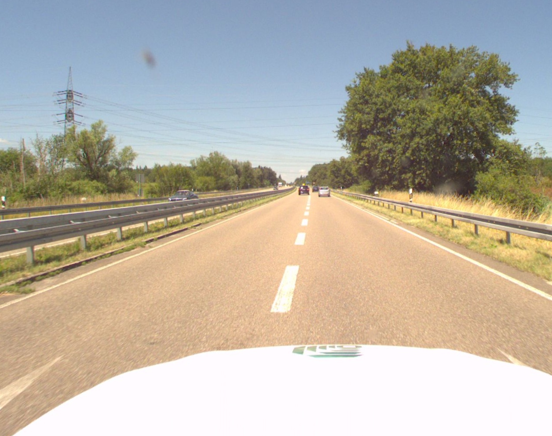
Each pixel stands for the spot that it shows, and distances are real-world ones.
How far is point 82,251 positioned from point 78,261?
1177 mm

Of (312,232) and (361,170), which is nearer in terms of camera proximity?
(312,232)

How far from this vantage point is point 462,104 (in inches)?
1296

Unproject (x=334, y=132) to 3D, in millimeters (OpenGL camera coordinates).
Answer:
(7477, 10604, -52345)

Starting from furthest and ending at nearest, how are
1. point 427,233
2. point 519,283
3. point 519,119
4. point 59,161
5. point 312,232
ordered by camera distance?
1. point 59,161
2. point 519,119
3. point 312,232
4. point 427,233
5. point 519,283

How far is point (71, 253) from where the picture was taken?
34.6 feet

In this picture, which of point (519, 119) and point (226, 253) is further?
point (519, 119)

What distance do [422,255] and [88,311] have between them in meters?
6.43

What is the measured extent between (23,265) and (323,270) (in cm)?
580

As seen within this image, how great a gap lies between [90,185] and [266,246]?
1959 inches

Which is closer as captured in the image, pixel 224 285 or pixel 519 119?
pixel 224 285

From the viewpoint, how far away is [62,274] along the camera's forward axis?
852 centimetres

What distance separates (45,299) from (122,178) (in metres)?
60.5

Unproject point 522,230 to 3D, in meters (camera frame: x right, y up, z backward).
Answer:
(5.30, -0.27, -8.65)

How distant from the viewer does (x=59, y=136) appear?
48119 mm

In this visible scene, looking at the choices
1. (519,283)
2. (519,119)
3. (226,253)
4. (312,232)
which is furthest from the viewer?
(519,119)

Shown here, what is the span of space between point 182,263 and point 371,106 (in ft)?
117

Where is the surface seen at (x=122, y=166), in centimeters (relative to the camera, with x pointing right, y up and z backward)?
(-2187, 761, -6429)

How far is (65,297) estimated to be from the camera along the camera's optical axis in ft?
21.8

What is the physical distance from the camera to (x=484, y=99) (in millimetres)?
36161

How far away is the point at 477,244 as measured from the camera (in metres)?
9.90

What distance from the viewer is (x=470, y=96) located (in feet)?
111

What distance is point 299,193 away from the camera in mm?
75122
